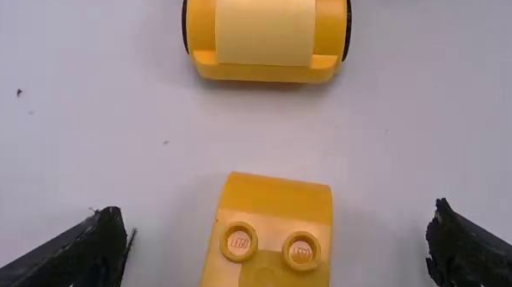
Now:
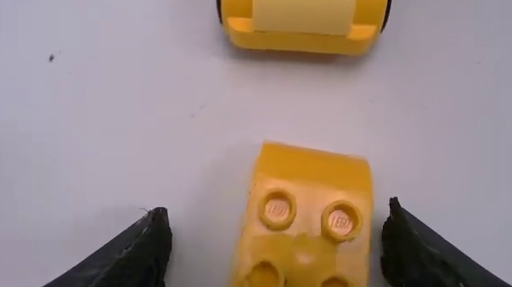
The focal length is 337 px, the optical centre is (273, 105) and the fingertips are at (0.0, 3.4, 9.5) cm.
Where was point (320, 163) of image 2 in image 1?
[281, 195]
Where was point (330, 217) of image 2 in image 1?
[290, 248]
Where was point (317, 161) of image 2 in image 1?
[278, 193]
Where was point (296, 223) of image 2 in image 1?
[257, 256]
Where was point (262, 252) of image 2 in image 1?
out of view
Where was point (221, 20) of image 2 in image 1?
[188, 52]
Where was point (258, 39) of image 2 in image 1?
[224, 71]
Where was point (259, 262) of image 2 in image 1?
out of view
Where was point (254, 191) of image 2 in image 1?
[217, 225]
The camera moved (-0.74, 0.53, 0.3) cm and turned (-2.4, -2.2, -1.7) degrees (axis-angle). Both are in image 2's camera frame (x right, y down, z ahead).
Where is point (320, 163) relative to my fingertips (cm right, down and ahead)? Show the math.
Match in image 1: (281, 195)
Lens distortion: small
Without the rotation = (281, 195) rotated by (2.4, 2.2, 1.7) degrees = (291, 181)
Disparity in x = 291 - 320 = -29 px
Pixels from centre = 291 - 273 = 18 px
Depth = (focal length * move right - pixels from centre * move ahead) / disparity = (337 * (-0.74) - 18 * 0.3) / (-29) = (-249.38 - 5.4) / (-29) = -254.78 / (-29) = 8.8 cm
Right of the camera = (x - centre x) * depth / focal length = (320 - 273) * 8.8 / 337 = 1.2 cm
Down from the camera = (y - centre y) * depth / focal length = (163 - 105) * 8.8 / 337 = 1.5 cm
Offset = (right, down, depth) - fingertips = (1.2, 1.5, 8.8) - (0.0, 3.4, 9.5) = (1.2, -1.9, -0.7) cm
Would closing now pinch that exact spot? no
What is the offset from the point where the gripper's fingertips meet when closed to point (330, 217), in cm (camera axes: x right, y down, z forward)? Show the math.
Match in image 1: (290, 248)
Lens distortion: small
Without the rotation = (290, 248) rotated by (2.4, 2.2, 1.7) degrees = (299, 233)
Disparity in x = 299 - 330 = -31 px
Pixels from centre = 299 - 273 = 26 px
Depth = (focal length * move right - pixels from centre * move ahead) / disparity = (337 * (-0.74) - 26 * 0.3) / (-31) = (-249.38 - 7.8) / (-31) = -257.18 / (-31) = 8.3 cm
Right of the camera = (x - centre x) * depth / focal length = (330 - 273) * 8.3 / 337 = 1.4 cm
Down from the camera = (y - centre y) * depth / focal length = (217 - 105) * 8.3 / 337 = 2.8 cm
Offset = (right, down, depth) - fingertips = (1.4, 2.8, 8.3) - (0.0, 3.4, 9.5) = (1.4, -0.6, -1.2) cm
Would closing now pinch that exact spot? maybe
